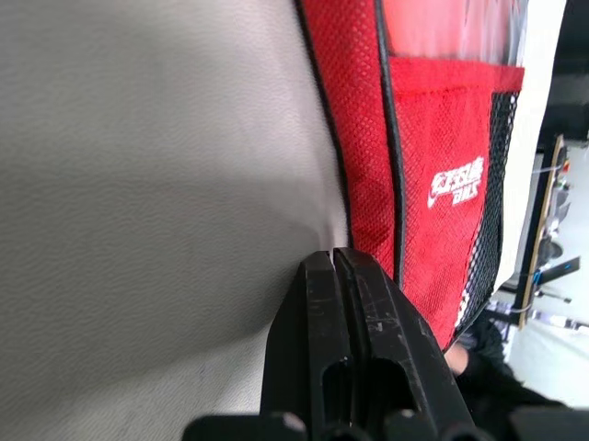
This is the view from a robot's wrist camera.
- From where this photo was taken, how far away is the spot at (144, 325)?
1) 12.2 centimetres 2) 6.9 centimetres
- 2) 6.9 centimetres
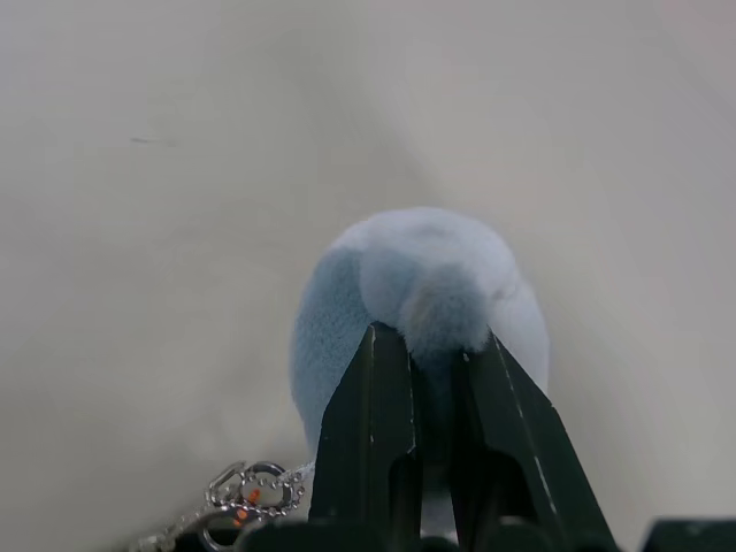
- From where this photo was taken, how far away is the spot at (324, 268)?
1) 20.4 centimetres 2) 10.4 centimetres 3) 5.3 centimetres 4) 2.7 centimetres
- 2) 10.4 centimetres
